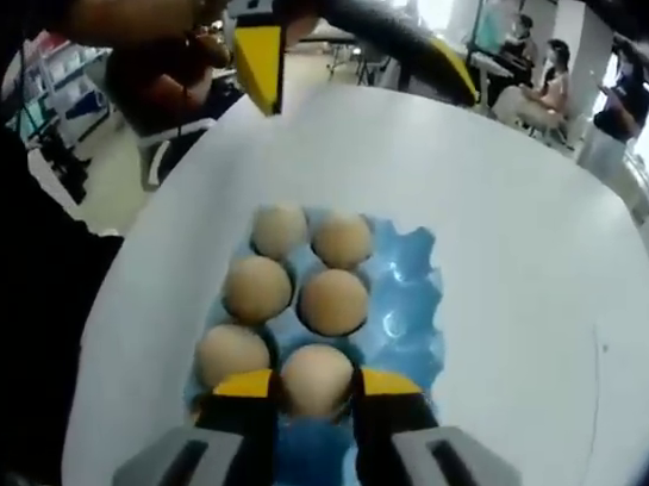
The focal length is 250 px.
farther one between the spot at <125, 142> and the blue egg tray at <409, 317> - The spot at <125, 142>.
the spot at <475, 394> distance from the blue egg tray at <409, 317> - 3 inches.
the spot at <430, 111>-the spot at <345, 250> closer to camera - The spot at <345, 250>.
